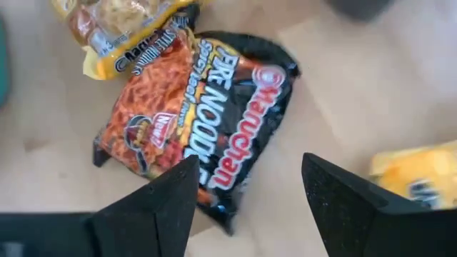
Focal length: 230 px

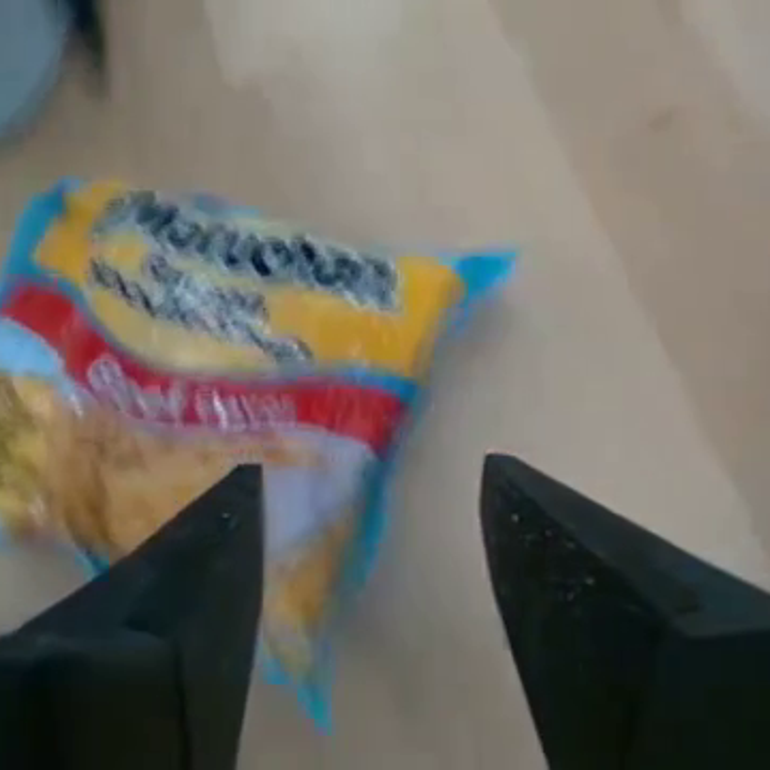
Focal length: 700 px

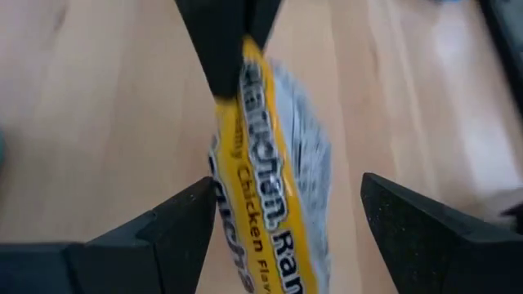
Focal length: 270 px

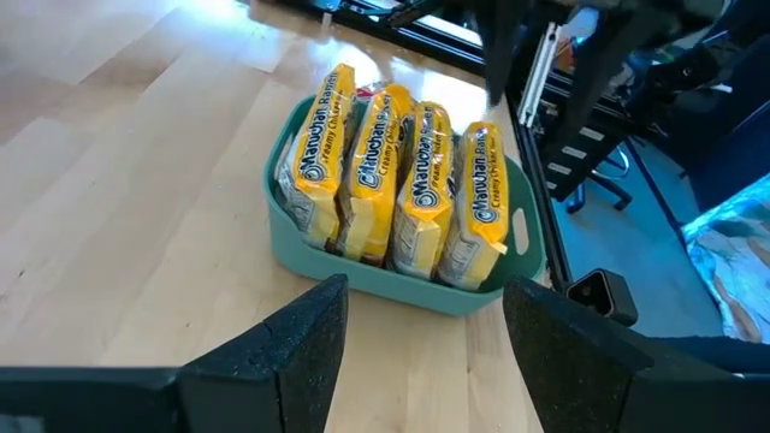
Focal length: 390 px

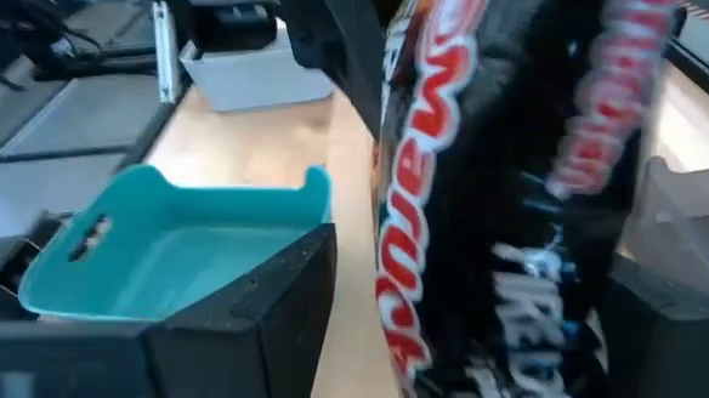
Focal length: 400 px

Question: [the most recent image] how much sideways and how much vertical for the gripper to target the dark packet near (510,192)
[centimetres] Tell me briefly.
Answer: Go 1.0 centimeters right and 3.1 centimeters up.

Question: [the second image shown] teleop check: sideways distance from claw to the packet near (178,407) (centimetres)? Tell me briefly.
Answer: Something like 4.1 centimeters left.

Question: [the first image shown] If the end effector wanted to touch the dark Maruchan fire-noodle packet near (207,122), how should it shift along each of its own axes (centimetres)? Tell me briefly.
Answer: Looks like 2.5 centimeters left, 0.4 centimeters up and 5.5 centimeters forward.

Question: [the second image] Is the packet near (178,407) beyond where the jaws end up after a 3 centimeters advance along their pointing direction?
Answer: Yep.

